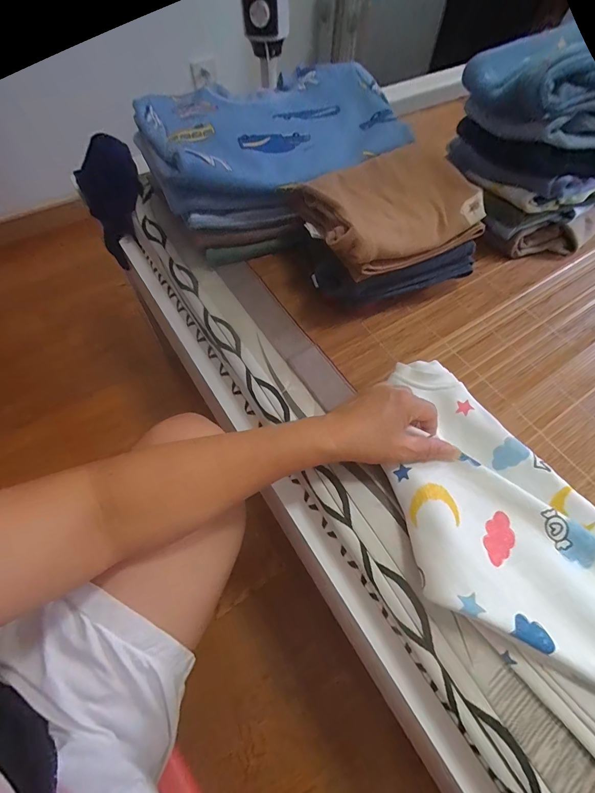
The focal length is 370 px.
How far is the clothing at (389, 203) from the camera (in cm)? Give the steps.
Edge pixels: (324, 243), (478, 187)
Actual size ≈ 20.7 cm
Size in pixels = √((478 − 324)² + (243 − 187)²) = 164 px
Distance from the camera = focal length × actual size ÷ size in pixels = 370 × 20.7 ÷ 164 = 46.7 cm
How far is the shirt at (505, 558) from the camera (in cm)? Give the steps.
Edge pixels: (397, 366), (594, 756)
Actual size ≈ 39.6 cm
Size in pixels = √((594 − 397)² + (756 − 366)²) = 437 px
Distance from the camera = focal length × actual size ÷ size in pixels = 370 × 39.6 ÷ 437 = 33.5 cm
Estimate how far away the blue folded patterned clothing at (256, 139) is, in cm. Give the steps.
Edge pixels: (151, 171), (407, 124)
Actual size ≈ 37.3 cm
Size in pixels = √((407 − 151)² + (171 − 124)²) = 260 px
Distance from the camera = focal length × actual size ÷ size in pixels = 370 × 37.3 ÷ 260 = 53.1 cm
